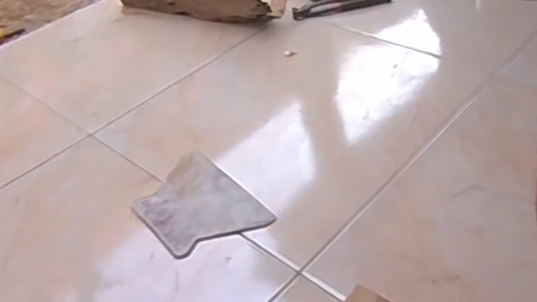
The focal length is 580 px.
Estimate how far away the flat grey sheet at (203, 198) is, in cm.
81.3
